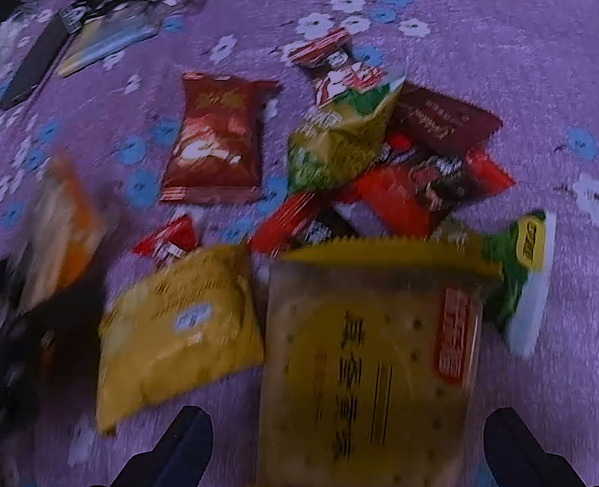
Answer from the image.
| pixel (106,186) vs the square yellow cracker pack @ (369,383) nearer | The square yellow cracker pack @ (369,383). |
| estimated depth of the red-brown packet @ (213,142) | 187 mm. |
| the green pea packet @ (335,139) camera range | 145 mm. |
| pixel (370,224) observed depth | 175 mm. |
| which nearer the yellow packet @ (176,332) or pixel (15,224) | The yellow packet @ (176,332). |
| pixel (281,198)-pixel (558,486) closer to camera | Pixel (558,486). |
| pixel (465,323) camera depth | 111 mm. |
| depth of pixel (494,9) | 216 mm. |
